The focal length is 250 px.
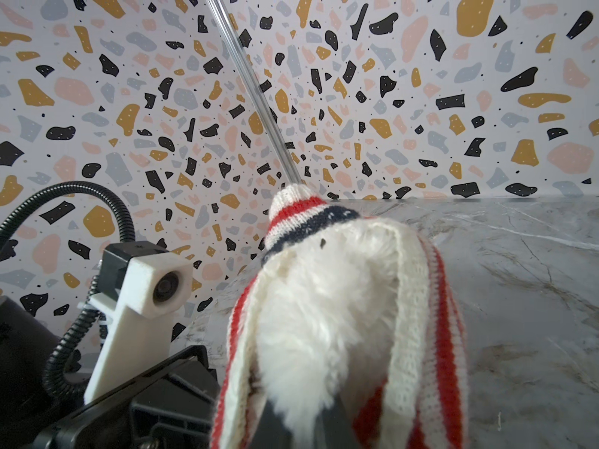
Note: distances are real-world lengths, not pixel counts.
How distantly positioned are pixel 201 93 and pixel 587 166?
2.865ft

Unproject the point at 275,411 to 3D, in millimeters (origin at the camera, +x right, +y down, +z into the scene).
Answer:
(-6, 46, 67)

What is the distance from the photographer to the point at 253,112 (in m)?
0.825

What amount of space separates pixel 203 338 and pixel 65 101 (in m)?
0.566

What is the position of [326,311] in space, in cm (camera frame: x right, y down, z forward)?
(0.9, 2.6, 8.1)

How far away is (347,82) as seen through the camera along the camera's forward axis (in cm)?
62.4

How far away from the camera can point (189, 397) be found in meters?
0.148

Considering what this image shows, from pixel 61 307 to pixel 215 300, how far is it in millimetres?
312

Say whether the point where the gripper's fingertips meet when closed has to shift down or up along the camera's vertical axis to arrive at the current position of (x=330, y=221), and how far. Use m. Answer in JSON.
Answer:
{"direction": "up", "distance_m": 0.051}

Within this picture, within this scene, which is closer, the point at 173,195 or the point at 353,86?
the point at 353,86

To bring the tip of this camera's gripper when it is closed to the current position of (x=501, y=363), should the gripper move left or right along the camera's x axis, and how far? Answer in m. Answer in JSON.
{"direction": "right", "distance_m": 0.245}

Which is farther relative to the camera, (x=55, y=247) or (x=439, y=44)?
(x=55, y=247)

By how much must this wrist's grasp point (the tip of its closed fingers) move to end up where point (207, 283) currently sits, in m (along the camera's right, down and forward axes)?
(-0.269, 0.112, 0.654)

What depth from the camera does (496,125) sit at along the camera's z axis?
1.594 ft

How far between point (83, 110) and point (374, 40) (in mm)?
653

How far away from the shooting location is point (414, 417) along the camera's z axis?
0.234ft

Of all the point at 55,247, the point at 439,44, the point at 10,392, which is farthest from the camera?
the point at 55,247

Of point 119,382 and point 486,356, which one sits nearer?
point 119,382

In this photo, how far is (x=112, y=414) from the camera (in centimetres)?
13.3

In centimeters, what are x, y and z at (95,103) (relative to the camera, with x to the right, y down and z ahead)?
(-46.1, -25.8, 57.6)

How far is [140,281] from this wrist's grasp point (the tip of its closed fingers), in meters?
0.105

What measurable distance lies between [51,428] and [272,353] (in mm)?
136

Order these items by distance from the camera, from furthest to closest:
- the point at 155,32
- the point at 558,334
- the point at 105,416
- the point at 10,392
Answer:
1. the point at 155,32
2. the point at 558,334
3. the point at 10,392
4. the point at 105,416

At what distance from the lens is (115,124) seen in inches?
23.64

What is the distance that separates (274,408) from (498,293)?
429 millimetres

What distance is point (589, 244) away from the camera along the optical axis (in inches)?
14.45

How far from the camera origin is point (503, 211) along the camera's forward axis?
19.22 inches
